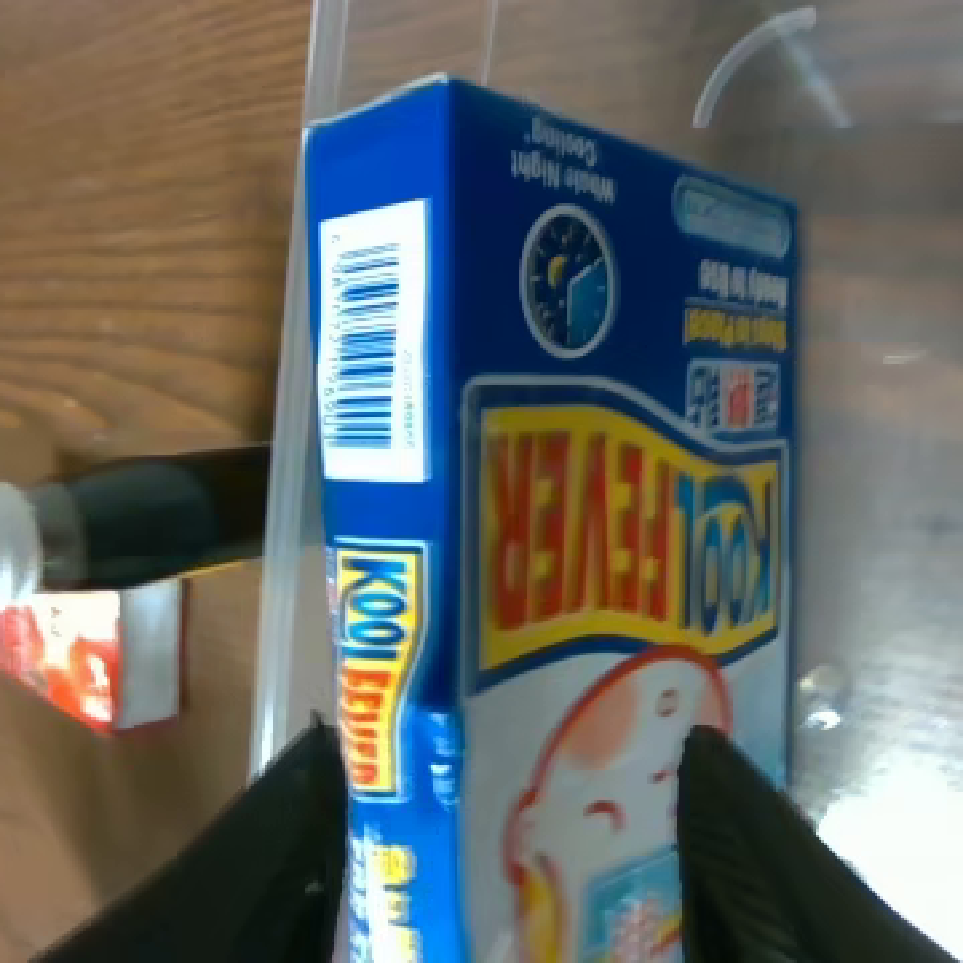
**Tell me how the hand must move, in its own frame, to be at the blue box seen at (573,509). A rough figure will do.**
Right 1 centimeter, then up 2 centimeters, then forward 4 centimeters

